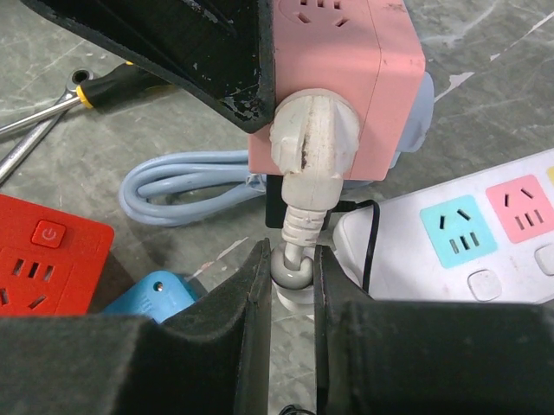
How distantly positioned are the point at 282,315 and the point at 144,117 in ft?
0.59

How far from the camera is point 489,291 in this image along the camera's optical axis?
0.18 m

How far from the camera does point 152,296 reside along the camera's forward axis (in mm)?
233

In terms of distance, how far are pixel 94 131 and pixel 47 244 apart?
0.12 m

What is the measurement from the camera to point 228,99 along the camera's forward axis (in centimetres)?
12.2

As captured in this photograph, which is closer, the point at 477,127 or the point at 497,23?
the point at 477,127

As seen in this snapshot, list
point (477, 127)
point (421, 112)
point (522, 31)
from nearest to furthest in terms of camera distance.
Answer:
point (421, 112) → point (477, 127) → point (522, 31)

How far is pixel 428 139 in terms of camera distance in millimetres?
264

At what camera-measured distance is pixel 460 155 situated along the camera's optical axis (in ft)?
0.84

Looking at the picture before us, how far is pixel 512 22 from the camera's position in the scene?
287 mm

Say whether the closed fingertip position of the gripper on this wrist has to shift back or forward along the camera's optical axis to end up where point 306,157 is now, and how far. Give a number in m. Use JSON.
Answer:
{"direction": "back", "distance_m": 0.036}

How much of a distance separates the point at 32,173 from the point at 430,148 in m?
0.29

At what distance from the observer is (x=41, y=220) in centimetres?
19.9

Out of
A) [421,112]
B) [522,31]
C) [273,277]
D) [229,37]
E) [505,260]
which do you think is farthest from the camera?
[522,31]

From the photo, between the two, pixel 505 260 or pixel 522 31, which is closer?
pixel 505 260

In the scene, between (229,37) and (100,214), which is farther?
(100,214)

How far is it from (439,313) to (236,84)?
10.0 centimetres

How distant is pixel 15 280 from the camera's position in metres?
0.19

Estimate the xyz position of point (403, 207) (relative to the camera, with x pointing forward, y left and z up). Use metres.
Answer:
(0.200, -0.069, 0.000)

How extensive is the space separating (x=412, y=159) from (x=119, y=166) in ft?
0.69

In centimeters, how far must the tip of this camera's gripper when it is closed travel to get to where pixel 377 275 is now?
6.1

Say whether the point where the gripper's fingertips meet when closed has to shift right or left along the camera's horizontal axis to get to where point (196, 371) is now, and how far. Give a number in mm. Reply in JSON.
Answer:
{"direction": "left", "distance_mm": 20}

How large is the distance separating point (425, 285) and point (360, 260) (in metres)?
0.04

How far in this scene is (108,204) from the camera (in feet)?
0.90

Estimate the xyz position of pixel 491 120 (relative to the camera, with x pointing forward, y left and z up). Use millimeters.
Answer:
(263, -159, 65)

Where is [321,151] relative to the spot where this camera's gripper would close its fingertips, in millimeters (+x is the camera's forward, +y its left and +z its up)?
(-37, -5, 35)

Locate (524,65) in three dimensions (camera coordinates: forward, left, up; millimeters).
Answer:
(274, -194, 112)
